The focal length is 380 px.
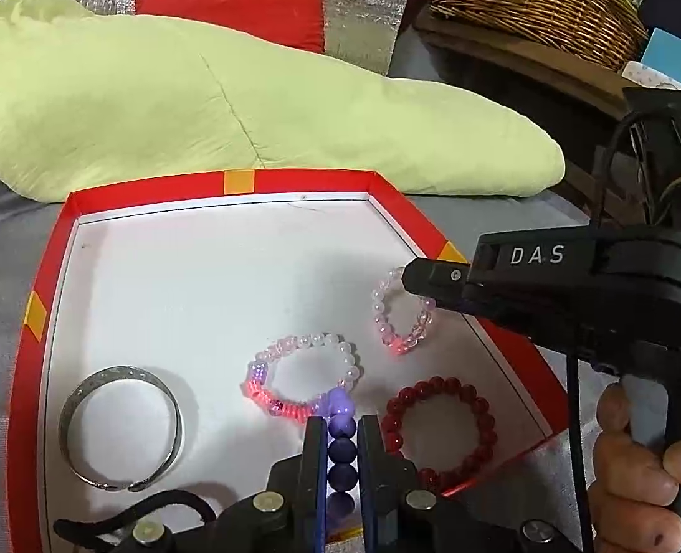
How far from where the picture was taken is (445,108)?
40.2 cm

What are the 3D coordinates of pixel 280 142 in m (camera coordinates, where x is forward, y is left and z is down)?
(0.335, 0.054, -0.124)

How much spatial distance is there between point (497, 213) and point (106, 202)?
1.323 ft

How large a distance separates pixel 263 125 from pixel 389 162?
0.126 meters

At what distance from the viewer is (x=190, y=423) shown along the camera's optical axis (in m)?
0.156

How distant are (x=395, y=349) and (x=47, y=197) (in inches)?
12.89

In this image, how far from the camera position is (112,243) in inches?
9.58

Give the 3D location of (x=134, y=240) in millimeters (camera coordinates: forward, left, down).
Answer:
(249, 148, -30)

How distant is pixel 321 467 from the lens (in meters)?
0.091

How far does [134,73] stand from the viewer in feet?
0.845

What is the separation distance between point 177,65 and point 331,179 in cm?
17.3

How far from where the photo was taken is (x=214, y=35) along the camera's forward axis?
300 mm

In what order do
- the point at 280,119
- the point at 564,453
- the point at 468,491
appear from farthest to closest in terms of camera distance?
the point at 280,119, the point at 564,453, the point at 468,491

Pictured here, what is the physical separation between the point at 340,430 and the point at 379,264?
16.9 centimetres

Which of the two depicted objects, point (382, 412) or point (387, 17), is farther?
point (387, 17)

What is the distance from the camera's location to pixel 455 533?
6.1 cm

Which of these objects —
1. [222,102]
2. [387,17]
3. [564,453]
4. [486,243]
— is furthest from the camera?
[387,17]

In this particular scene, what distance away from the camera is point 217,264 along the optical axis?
243 mm

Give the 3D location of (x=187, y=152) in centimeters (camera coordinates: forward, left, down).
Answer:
(30.7, 13.3, -11.3)

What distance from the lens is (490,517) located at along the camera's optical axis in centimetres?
14.5

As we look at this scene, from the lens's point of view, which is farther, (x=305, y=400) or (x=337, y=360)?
(x=337, y=360)

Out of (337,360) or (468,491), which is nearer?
(468,491)
